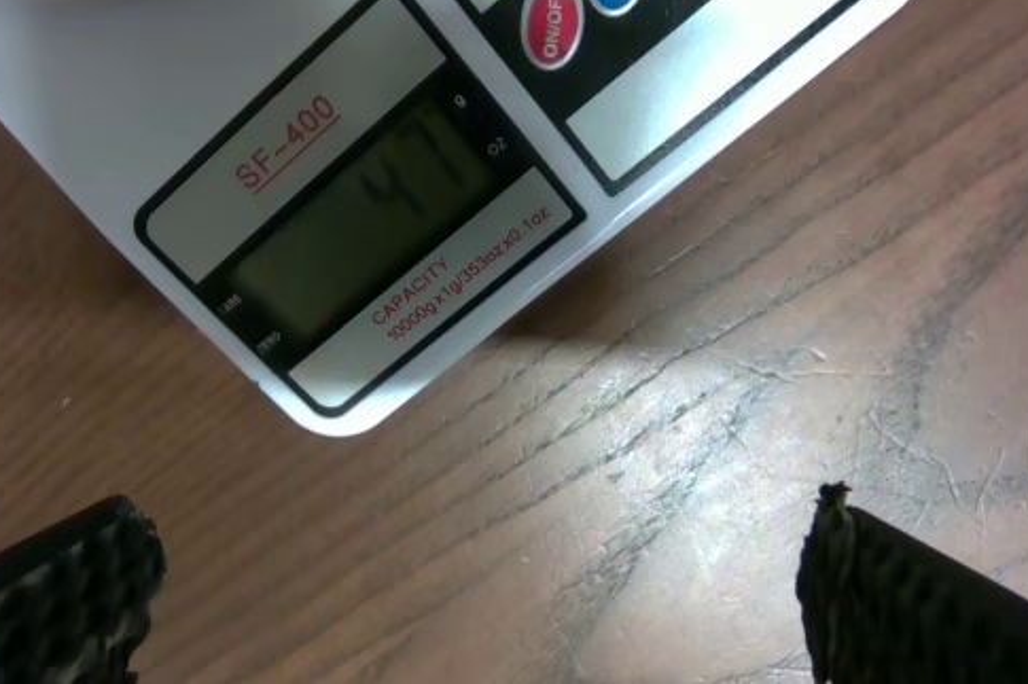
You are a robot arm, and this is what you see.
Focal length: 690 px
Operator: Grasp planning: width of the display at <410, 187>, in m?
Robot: 0.022m
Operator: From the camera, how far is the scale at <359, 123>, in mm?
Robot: 125mm
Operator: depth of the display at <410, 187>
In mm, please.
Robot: 129mm
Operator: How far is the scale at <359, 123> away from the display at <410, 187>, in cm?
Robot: 1.5cm
